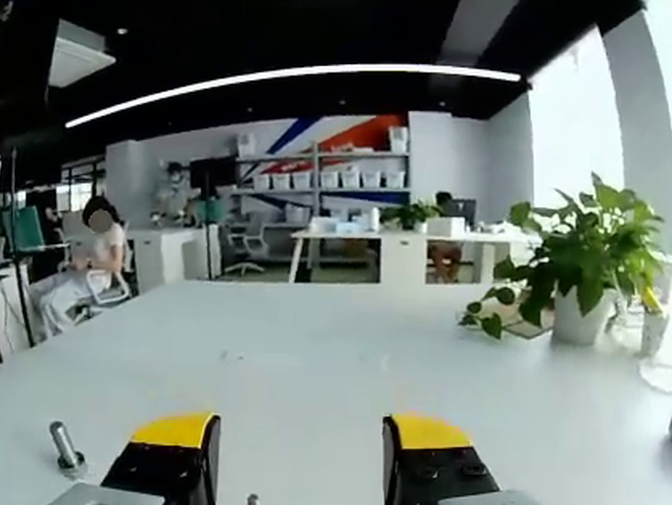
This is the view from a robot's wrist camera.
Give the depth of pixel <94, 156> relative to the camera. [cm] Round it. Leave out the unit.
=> 422
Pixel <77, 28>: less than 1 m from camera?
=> No
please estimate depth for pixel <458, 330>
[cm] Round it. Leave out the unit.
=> 73
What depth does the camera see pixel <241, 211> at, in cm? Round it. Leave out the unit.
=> 449
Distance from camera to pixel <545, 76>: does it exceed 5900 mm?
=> No
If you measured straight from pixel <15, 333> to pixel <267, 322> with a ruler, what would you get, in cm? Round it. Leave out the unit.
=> 190
